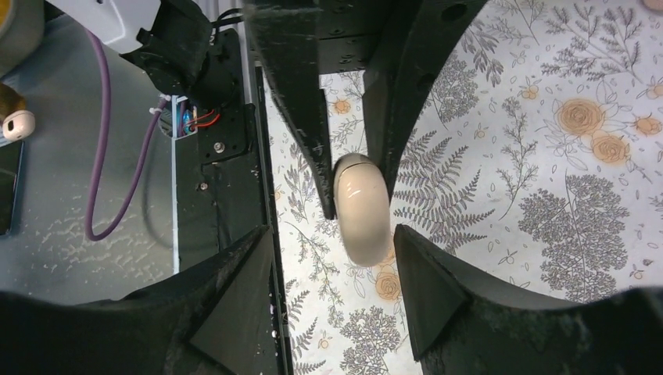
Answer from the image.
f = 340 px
**Question:** Is point (308, 351) or is point (328, 205) the farther one from the camera?
**Answer:** point (308, 351)

**Question:** Please tell me the depth of point (639, 253) as seen from the camera. Report lengths in cm.
**Answer:** 29.3

**Question:** Find the distance between point (595, 54) and the camera. Report lengths in cm.
**Answer:** 34.3

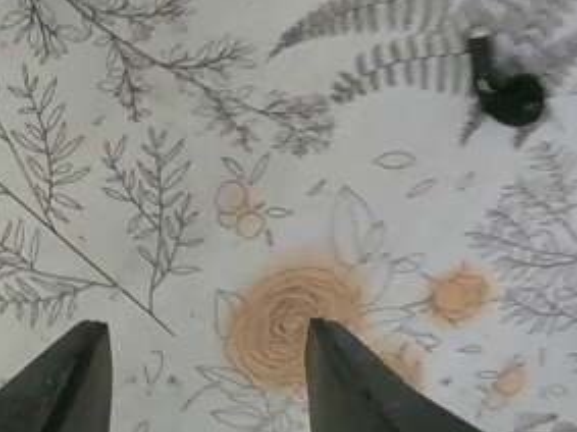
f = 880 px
**Question:** Please tell me the depth of point (376, 272) as seen from the camera. Report lengths in cm.
**Answer:** 26.9

**Question:** Find the distance between point (247, 347) and the camera. Report lengths in cm.
**Answer:** 26.1

